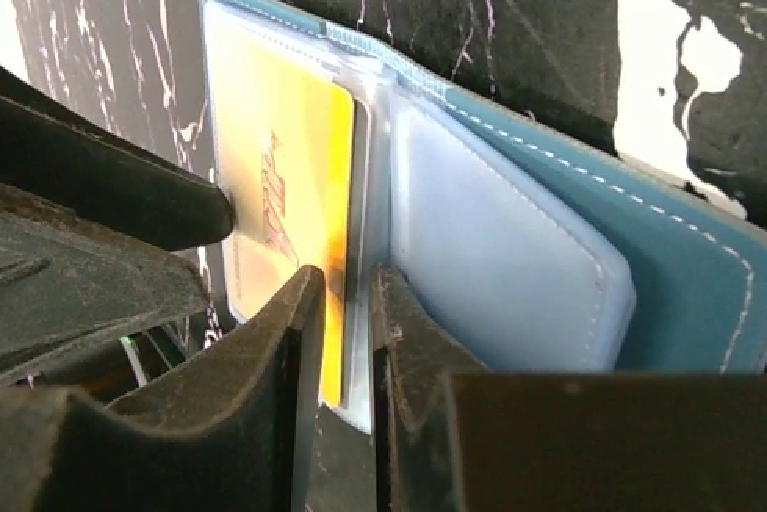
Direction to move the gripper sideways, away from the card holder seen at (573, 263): left.
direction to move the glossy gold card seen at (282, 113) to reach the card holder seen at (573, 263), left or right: right
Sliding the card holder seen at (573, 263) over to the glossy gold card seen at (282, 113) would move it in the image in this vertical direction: up.
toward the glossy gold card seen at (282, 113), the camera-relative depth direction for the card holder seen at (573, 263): farther
